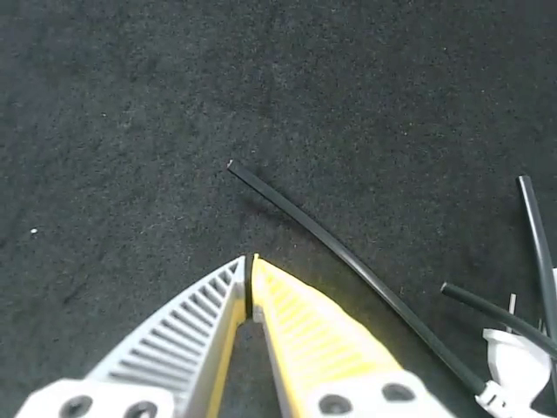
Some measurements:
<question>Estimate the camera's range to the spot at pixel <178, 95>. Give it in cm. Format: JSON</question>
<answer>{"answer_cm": 19.8}</answer>
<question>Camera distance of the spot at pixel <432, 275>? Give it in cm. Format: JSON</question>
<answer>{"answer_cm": 16.5}</answer>
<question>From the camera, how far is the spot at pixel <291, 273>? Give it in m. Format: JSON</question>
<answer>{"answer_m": 0.165}</answer>
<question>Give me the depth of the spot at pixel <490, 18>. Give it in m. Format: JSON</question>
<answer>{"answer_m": 0.216}</answer>
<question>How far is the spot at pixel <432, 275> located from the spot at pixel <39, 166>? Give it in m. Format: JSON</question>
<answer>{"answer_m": 0.182}</answer>
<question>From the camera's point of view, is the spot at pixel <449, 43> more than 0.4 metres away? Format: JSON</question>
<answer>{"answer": false}</answer>
